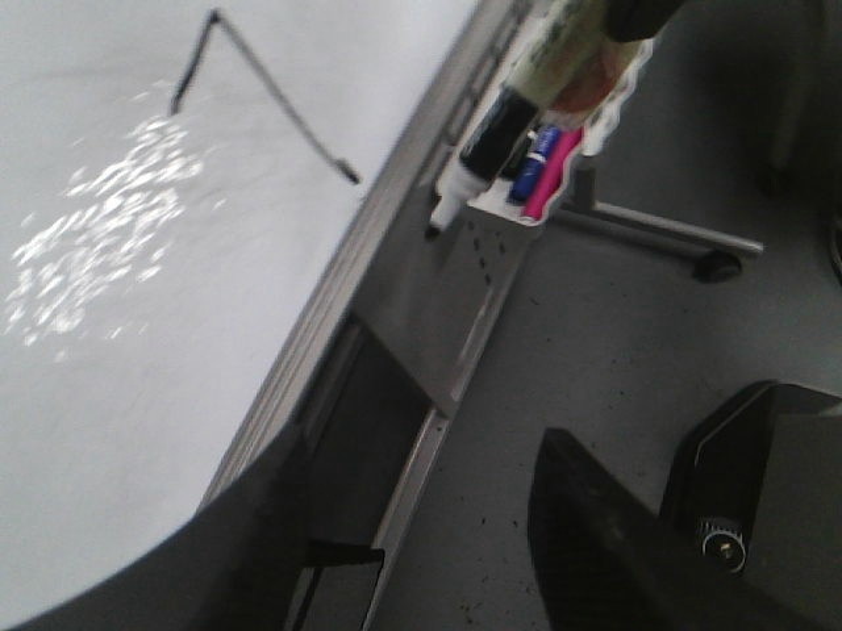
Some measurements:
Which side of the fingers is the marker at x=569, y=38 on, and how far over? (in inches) 1.7 right
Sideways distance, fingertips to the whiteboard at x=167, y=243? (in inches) 3.9 left
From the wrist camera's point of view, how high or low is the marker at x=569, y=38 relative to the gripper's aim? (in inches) 2.9 up
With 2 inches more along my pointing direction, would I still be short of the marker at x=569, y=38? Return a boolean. True
